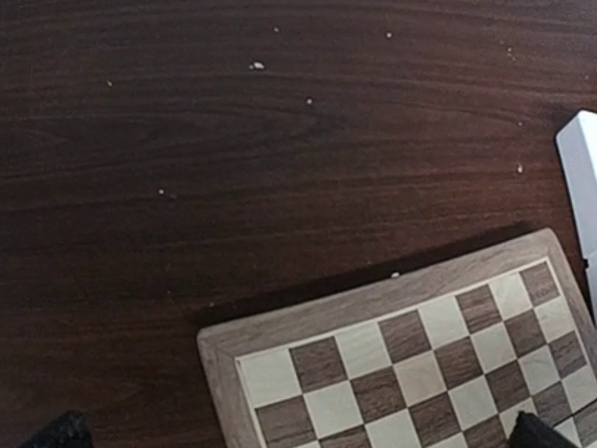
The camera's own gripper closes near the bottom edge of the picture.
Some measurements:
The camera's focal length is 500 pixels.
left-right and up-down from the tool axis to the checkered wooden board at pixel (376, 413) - Right 47 mm, down 156 mm.
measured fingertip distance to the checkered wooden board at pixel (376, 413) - 215 mm.
